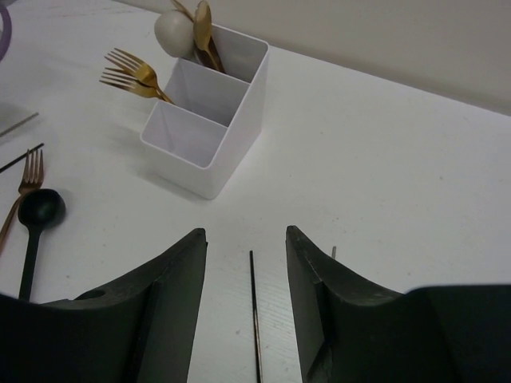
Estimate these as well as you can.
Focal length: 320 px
Quick one: is the spoon at (41, 211) right or left of the gripper in the frame? left
Imagine someone sliding the white three-compartment container at (197, 139) over to the dark chopstick at (14, 161). Right or left, in the image? left
Answer up or down. In the frame, which way is the spoon at (41, 211) from the white three-compartment container at (197, 139)? down
